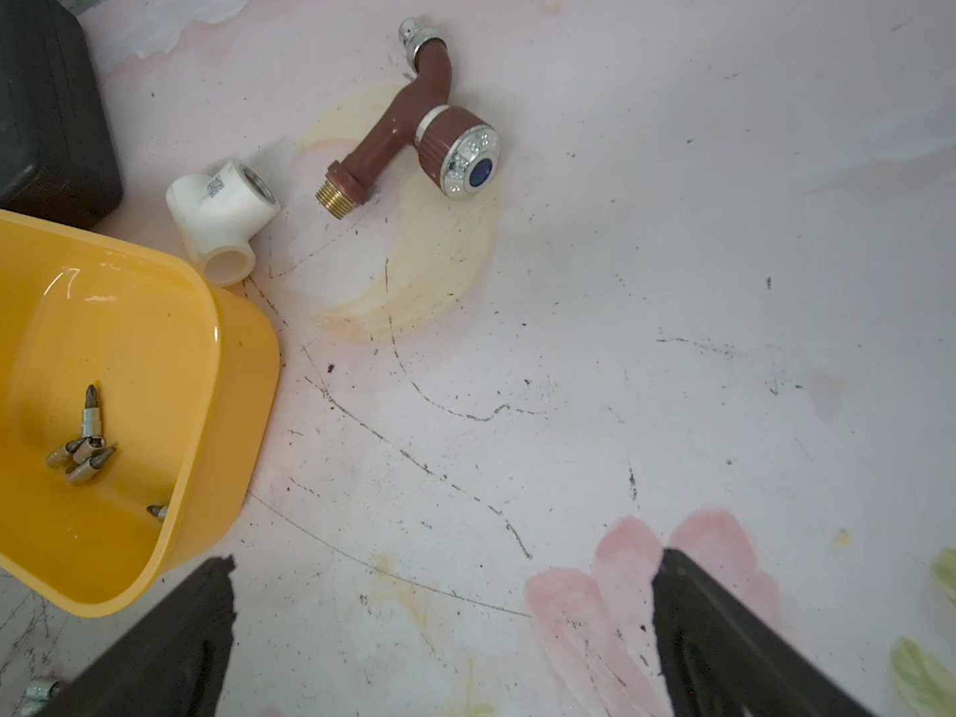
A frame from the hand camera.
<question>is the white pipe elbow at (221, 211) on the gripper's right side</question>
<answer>No.</answer>
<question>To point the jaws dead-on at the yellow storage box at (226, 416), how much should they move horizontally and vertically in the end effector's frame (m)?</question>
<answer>The gripper should go 0.104m to the left and 0.048m down.</answer>
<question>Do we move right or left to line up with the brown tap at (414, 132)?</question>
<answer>Confirmed: left.</answer>
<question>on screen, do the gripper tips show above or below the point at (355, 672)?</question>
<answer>In the picture, the gripper tips are above the point at (355, 672).</answer>
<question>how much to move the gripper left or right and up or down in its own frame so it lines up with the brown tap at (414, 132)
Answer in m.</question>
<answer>Aligning the claw with the brown tap at (414, 132) in the end effector's frame takes 0.015m to the left and 0.065m up.</answer>
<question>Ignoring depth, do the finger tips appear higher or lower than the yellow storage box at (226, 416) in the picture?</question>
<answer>In the picture, the finger tips appear lower than the yellow storage box at (226, 416).</answer>
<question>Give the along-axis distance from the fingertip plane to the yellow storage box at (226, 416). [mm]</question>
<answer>Roughly 112mm ahead of the tips.</answer>
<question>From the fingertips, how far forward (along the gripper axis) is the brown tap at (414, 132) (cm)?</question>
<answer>19.3cm.</answer>
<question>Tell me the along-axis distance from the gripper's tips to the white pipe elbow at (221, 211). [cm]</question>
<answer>About 19.5cm.</answer>
